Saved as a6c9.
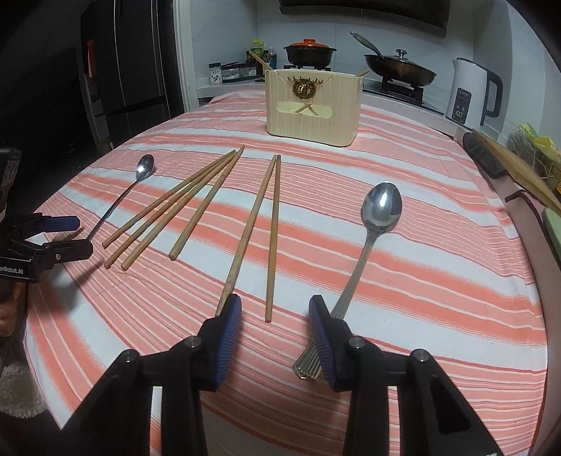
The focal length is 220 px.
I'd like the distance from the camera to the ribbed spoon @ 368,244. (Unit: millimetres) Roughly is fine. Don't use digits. one hundred eighty-two millimetres
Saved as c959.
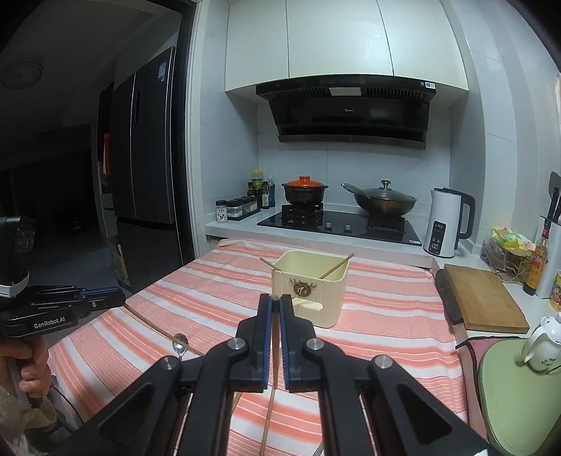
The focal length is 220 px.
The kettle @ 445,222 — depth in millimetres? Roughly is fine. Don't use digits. six hundred twenty-five millimetres
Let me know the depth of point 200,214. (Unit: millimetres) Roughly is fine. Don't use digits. one thousand thirty millimetres
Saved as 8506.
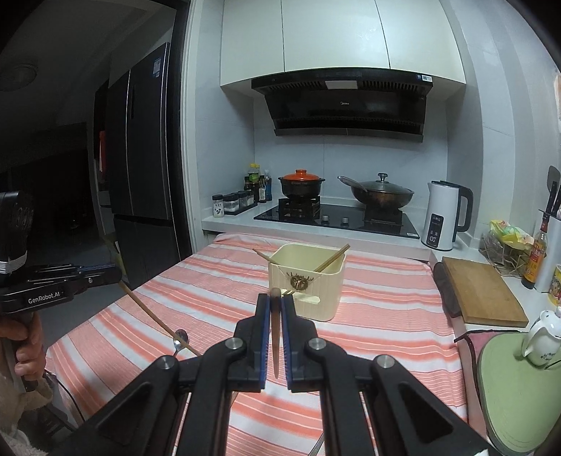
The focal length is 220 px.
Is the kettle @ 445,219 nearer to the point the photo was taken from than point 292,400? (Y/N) N
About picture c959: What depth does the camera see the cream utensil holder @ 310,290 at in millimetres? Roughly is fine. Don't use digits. four hundred forty-two millimetres
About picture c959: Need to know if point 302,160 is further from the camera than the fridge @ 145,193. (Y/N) Y
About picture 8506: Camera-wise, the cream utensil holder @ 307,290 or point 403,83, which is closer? the cream utensil holder @ 307,290
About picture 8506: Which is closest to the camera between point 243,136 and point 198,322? point 198,322
